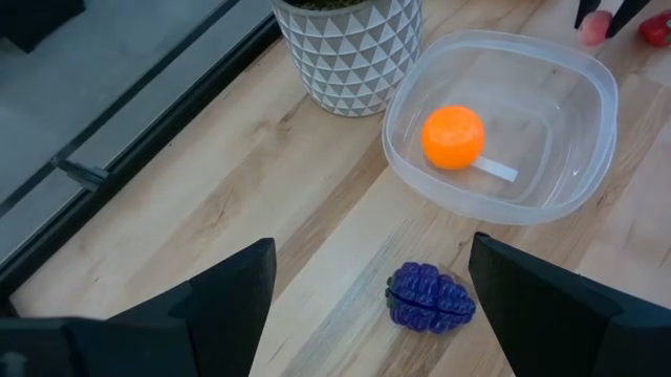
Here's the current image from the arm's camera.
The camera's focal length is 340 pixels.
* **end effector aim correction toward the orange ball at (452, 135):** Right: 8.2cm, up: 0.4cm
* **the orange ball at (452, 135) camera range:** 27.6cm
